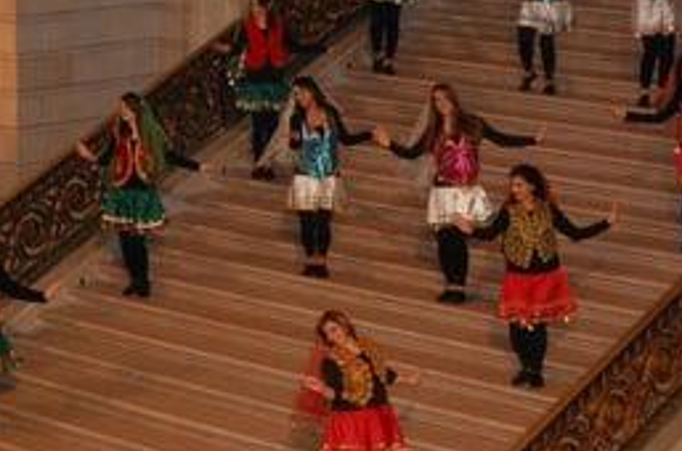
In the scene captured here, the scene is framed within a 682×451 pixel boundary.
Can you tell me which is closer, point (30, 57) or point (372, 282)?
point (372, 282)

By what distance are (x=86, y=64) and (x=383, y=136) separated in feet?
18.0

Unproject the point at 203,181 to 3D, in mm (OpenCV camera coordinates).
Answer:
(-954, -304, 19227)

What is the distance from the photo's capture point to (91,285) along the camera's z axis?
18.5 metres

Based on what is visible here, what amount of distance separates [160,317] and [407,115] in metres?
2.42

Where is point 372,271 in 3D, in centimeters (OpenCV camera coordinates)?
(20, 30, 1773)

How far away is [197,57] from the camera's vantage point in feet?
62.6

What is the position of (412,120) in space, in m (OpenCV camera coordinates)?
(0.49, -0.72, 19.10)

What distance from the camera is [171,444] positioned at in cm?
1662

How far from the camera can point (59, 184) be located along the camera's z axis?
18.3 m

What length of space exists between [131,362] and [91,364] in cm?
28

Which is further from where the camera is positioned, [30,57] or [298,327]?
[30,57]

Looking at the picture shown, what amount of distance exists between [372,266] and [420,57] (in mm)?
2535

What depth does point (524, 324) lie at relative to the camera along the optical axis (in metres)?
16.0

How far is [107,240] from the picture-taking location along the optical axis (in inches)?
735

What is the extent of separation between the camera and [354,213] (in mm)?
18418

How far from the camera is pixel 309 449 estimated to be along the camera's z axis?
1632 centimetres

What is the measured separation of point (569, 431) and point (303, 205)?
135 inches

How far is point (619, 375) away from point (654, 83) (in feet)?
14.0

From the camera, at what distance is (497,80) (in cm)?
1933
